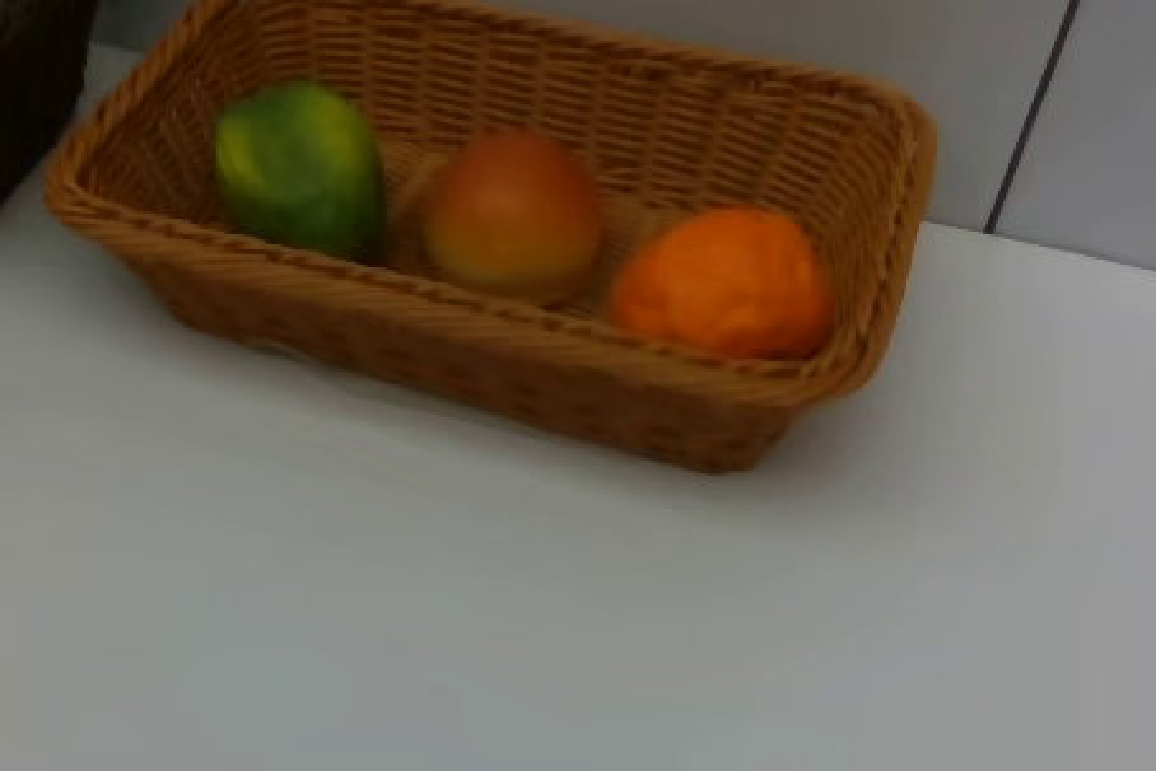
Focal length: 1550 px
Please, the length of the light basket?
283 millimetres
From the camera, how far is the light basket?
496 millimetres
